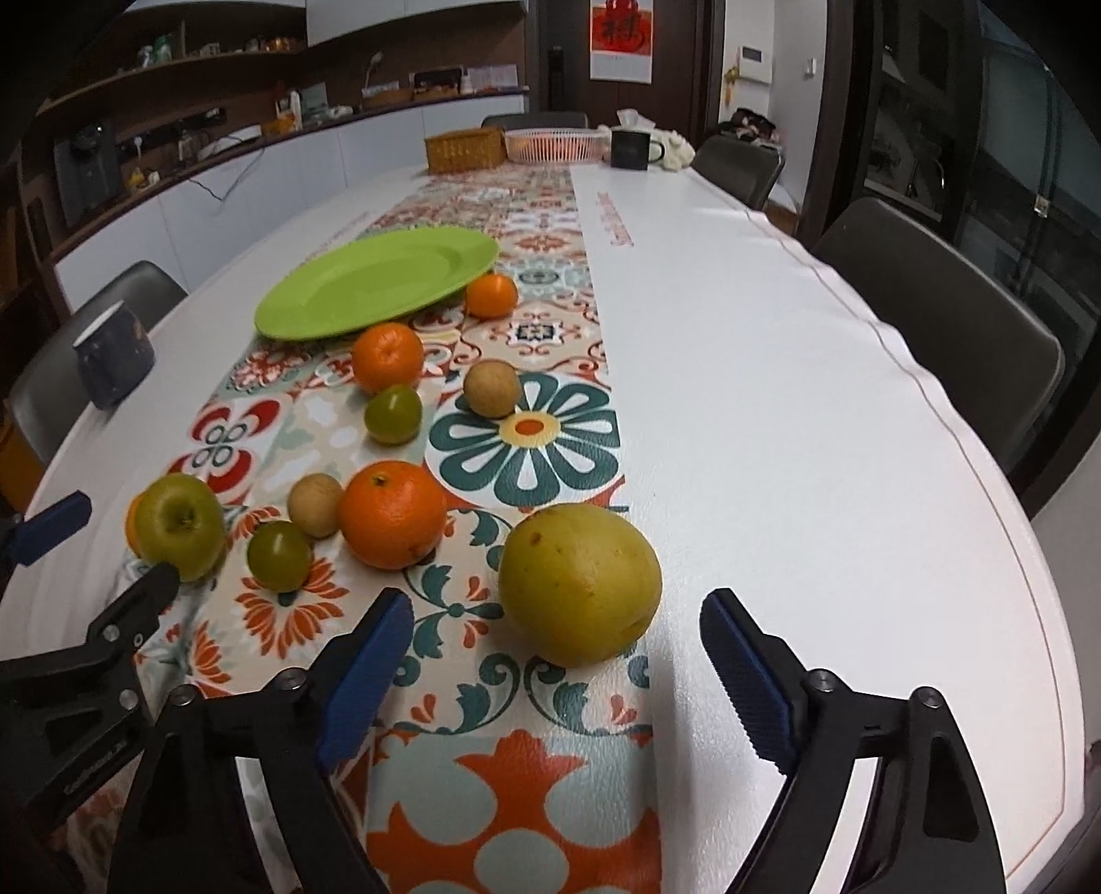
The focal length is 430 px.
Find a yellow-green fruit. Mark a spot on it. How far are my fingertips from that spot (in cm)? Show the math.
Where the fingertips would meet: pixel (560, 590), depth ≈ 12.9 cm
Yellow-green fruit: pixel (579, 584), depth ≈ 10.4 cm
Ahead = object depth - fingertip depth = 10.4 - 12.9 = -2.5 cm
Right of the fingertips ≈ 0.4 cm
Down from the fingertips ≈ -0.9 cm
Total distance = sqrt(ahead^2 + right^2 + down^2) = sqrt((-2.5)^2 + 0.4^2 + (-0.9)^2) = 2.7 cm
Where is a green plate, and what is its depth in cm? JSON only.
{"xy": [372, 280], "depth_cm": 32.5}
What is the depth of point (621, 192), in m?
0.559
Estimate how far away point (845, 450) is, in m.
0.197
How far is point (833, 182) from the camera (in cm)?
119.7
